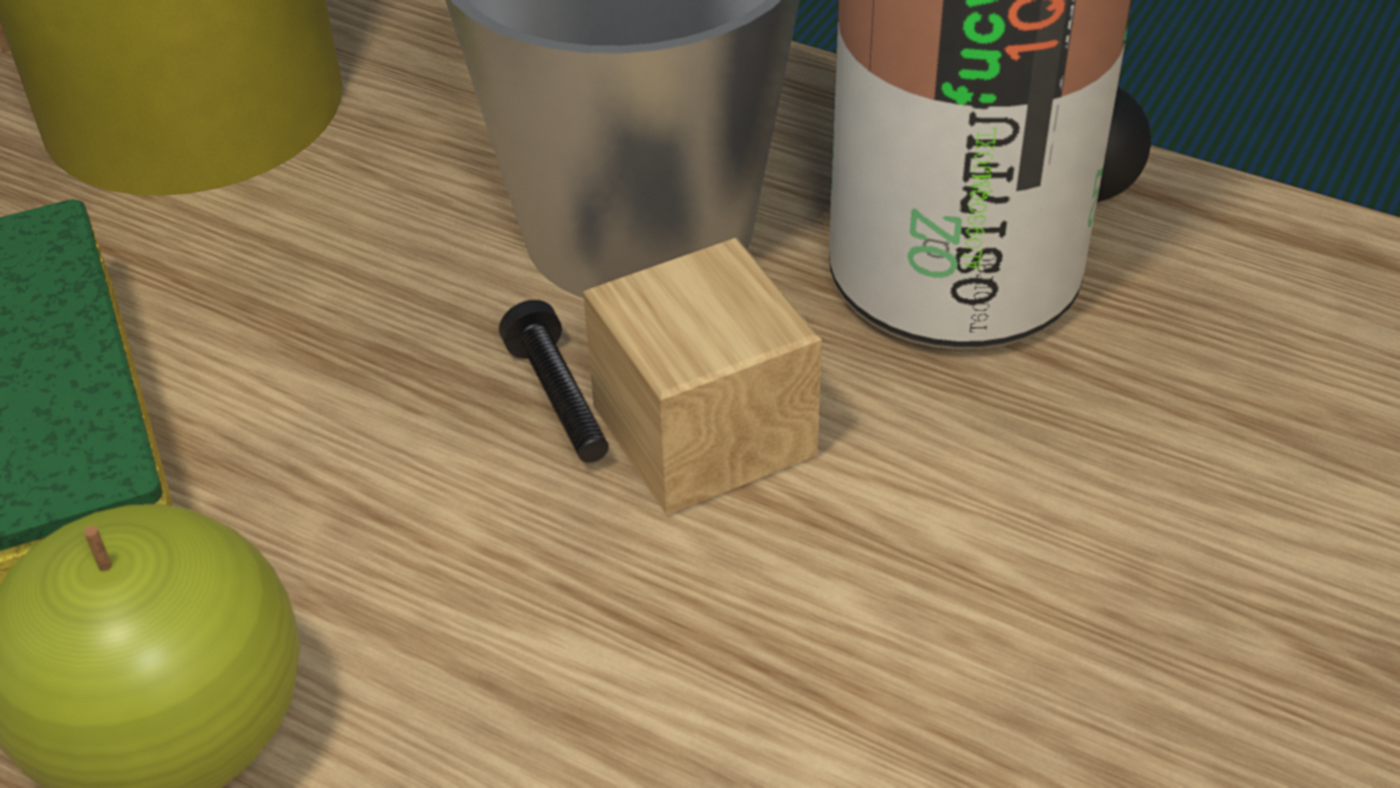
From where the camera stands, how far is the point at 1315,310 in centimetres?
45.1

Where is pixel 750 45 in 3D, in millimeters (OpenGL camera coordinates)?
(12, 80, -401)

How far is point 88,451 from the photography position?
380 mm

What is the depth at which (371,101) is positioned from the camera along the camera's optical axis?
52.5 cm

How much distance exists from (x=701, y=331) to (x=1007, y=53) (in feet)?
0.293

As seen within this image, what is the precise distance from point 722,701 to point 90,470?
0.471 feet

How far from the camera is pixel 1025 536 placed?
1.313 ft

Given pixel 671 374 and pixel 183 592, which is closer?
pixel 183 592

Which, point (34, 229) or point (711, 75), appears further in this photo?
point (34, 229)

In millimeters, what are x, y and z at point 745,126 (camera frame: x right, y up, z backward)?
(11, 64, -423)

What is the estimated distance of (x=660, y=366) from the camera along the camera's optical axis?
384mm

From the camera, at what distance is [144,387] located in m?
0.440

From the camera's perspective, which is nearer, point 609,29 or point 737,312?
point 737,312

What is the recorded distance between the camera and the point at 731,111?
16.30 inches

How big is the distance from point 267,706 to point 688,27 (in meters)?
0.222

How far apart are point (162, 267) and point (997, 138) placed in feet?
0.745

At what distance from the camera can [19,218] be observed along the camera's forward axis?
43.7cm
